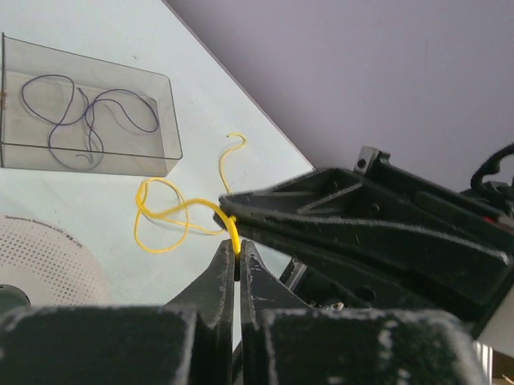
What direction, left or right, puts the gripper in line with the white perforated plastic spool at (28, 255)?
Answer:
left
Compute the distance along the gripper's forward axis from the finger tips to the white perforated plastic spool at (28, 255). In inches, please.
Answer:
3.9
